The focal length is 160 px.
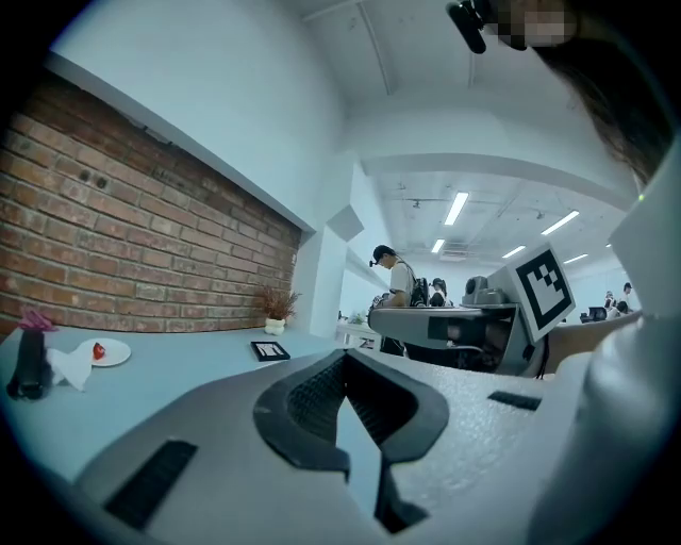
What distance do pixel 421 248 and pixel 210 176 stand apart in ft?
17.353

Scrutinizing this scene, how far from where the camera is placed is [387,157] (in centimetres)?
111.1

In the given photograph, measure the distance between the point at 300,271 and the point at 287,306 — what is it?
0.331 metres

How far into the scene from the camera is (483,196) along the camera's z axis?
2.279 meters

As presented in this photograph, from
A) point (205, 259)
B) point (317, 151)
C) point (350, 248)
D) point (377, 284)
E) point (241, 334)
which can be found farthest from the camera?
point (377, 284)

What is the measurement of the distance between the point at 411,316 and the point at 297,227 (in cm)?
108.9

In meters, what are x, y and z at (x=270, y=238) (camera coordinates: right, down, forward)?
(-0.412, -0.189, 0.882)

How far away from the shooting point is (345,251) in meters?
1.380

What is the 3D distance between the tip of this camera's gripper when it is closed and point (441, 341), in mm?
73

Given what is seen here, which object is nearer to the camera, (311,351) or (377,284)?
(311,351)

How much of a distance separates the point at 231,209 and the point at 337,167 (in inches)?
33.36

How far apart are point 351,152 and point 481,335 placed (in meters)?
1.424

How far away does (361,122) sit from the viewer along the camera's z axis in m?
1.249

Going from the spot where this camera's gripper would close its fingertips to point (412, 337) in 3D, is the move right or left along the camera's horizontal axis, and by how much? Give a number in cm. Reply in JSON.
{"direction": "right", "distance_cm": 5.3}

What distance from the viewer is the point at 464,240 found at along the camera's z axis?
13.144 ft

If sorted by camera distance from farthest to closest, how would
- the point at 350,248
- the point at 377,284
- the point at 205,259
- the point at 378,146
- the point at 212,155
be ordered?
the point at 377,284 > the point at 350,248 > the point at 378,146 > the point at 205,259 > the point at 212,155

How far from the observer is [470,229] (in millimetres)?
3410

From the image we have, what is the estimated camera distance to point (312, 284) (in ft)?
3.378

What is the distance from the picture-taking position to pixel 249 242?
75.1 cm

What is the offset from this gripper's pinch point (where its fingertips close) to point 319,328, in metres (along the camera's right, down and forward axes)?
(-0.159, 0.343, 0.962)

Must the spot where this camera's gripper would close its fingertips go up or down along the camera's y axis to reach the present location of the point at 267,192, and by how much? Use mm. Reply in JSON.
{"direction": "up", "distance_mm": 424}

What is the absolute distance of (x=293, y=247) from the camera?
107.2 centimetres

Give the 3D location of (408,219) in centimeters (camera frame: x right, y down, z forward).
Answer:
(157.7, -122.5, 355.8)

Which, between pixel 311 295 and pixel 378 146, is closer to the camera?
pixel 311 295

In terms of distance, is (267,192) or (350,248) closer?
(267,192)

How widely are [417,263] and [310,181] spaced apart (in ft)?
15.847

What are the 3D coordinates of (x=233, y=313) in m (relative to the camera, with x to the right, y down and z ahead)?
(-0.524, 0.205, 0.683)
